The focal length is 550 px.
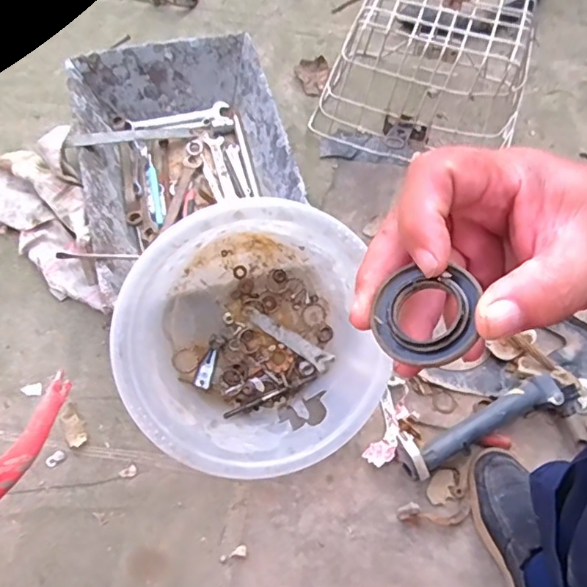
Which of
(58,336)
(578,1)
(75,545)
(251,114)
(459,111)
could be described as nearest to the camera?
(75,545)

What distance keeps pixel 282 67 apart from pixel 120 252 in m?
0.501

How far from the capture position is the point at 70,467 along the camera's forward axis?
2.363ft

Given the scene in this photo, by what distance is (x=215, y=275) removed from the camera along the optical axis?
0.736m

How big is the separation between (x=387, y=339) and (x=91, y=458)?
0.620m

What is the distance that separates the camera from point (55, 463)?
72.1 cm

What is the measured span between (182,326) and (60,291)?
211 mm

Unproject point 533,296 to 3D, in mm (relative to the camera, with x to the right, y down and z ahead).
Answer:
(87, 1, 200)

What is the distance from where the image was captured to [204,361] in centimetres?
75.0

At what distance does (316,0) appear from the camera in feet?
3.709

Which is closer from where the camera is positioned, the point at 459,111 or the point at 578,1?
the point at 459,111

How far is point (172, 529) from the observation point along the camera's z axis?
70.3 cm

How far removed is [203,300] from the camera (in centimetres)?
73.7

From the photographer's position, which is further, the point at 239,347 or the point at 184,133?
the point at 184,133

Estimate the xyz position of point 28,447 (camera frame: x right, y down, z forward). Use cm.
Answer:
(-23.5, 13.6, 48.8)

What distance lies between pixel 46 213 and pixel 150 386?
13.01 inches

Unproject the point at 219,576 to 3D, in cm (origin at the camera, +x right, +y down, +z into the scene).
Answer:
(-9.2, 35.1, 68.3)

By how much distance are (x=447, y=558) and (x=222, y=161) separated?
68.5 centimetres

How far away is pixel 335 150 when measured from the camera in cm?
96.7

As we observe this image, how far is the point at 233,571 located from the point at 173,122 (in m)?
0.711

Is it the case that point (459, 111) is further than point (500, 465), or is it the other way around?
point (459, 111)

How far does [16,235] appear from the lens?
2.781 feet

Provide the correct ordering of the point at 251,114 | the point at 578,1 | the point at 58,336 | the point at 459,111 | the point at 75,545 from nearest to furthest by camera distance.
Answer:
the point at 75,545 → the point at 58,336 → the point at 251,114 → the point at 459,111 → the point at 578,1
